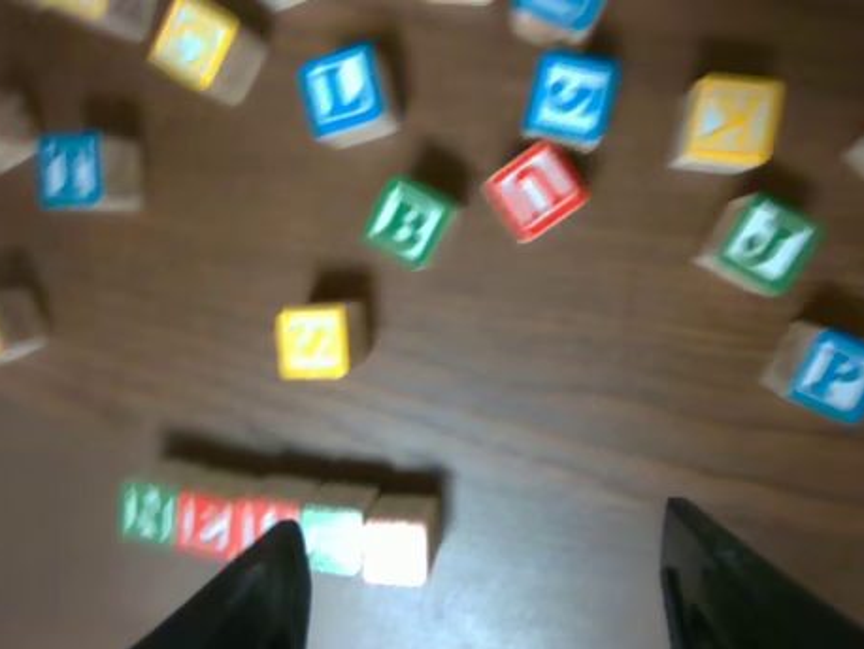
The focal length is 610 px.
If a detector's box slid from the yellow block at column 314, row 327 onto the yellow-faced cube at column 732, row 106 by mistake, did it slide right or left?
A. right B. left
A
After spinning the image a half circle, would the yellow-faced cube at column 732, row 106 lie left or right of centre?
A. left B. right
A
